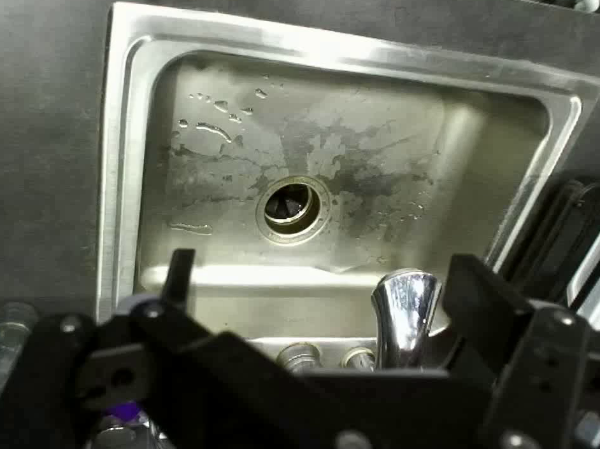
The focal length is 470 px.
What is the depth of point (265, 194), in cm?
66.9
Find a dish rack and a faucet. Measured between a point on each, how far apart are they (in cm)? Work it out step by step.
Dish rack: at (553, 229), depth: about 58.6 cm
Faucet: at (406, 310), depth: about 39.6 cm
Offset in the image plane: about 26.1 cm
Depth offset = 58.6 - 39.6 = 19.0 cm
Distance = sqrt(offset in the image plane^2 + depth offset^2) = sqrt(26.1^2 + 19.0^2) = 32.3 cm
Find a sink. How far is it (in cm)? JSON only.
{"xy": [121, 168], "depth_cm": 46.4}
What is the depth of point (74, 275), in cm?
51.7
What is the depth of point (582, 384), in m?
0.087
